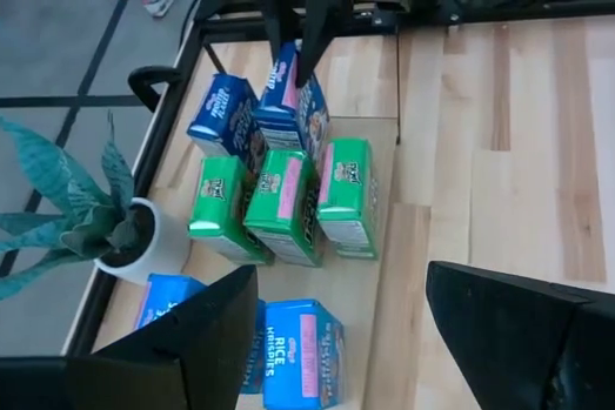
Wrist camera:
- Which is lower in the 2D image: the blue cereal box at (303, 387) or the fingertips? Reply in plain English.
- The blue cereal box at (303, 387) is lower in the 2D image.
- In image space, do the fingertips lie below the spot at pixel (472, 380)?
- No.
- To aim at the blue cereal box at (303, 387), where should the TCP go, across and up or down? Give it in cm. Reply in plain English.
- 1.2 centimeters left and 14.1 centimeters down in the gripper frame.
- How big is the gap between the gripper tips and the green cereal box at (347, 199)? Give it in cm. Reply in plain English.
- About 19.7 centimeters straight-line.
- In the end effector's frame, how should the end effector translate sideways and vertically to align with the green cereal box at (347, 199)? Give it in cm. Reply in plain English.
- To line the gripper up with the green cereal box at (347, 199) in its own frame, it should move 2.2 centimeters right and 3.6 centimeters down.
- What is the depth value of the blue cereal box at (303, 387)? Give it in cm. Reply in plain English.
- The depth is 25.6 centimeters.
